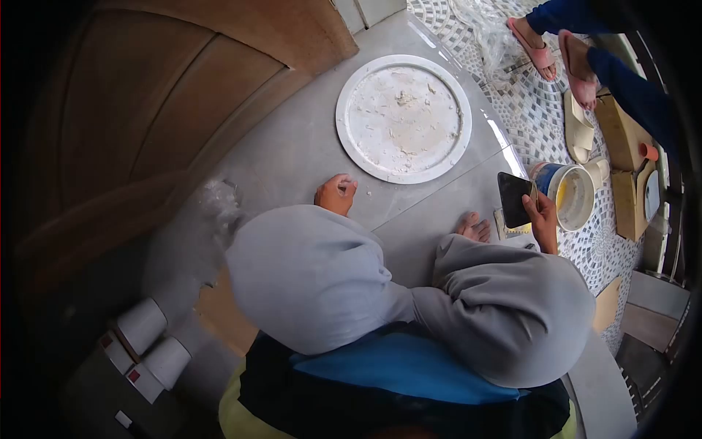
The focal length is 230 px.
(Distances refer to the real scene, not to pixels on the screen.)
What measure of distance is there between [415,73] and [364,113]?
0.500ft

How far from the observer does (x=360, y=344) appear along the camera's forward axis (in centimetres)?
23.5

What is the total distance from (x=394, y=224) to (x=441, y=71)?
383mm

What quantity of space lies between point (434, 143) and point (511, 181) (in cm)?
18.5

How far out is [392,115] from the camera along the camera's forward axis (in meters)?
0.44

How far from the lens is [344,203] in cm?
46.0

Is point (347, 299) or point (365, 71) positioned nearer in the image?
point (347, 299)

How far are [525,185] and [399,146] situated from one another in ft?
0.92

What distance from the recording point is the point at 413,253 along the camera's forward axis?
1.782ft

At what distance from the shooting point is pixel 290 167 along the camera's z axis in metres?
0.54

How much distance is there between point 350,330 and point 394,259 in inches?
14.09

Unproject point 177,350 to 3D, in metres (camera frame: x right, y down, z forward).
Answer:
(-1.553, 1.051, 1.276)

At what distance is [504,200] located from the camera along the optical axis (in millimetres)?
388

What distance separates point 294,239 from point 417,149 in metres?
0.39

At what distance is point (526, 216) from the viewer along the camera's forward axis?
0.35 metres

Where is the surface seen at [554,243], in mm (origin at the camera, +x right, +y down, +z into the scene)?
(380, 25, 301)

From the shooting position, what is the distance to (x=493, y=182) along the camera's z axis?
44.3 cm

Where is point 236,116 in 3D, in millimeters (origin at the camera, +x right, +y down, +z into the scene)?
(-269, -257, 409)

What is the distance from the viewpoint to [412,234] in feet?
1.76
